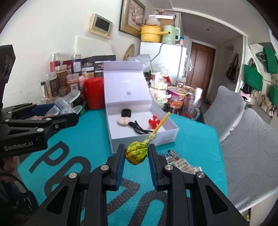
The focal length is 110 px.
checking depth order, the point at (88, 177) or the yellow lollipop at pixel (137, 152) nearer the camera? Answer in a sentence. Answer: From the camera's viewpoint, the closer of the point at (88, 177) and the yellow lollipop at pixel (137, 152) is the point at (88, 177).
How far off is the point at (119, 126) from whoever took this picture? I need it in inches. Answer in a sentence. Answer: Relative to the camera, the point at (119, 126) sits at a depth of 16.1in.
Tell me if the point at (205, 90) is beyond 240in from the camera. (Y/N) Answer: N
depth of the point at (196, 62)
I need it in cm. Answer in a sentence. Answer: Along the camera's viewing axis, the point at (196, 62) is 295.3cm out.
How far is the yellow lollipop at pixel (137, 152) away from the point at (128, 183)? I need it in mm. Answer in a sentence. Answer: The direct distance between the yellow lollipop at pixel (137, 152) and the point at (128, 183) works out to 168mm.
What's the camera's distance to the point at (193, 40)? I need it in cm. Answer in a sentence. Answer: The point at (193, 40) lies at roughly 249.2cm from the camera.
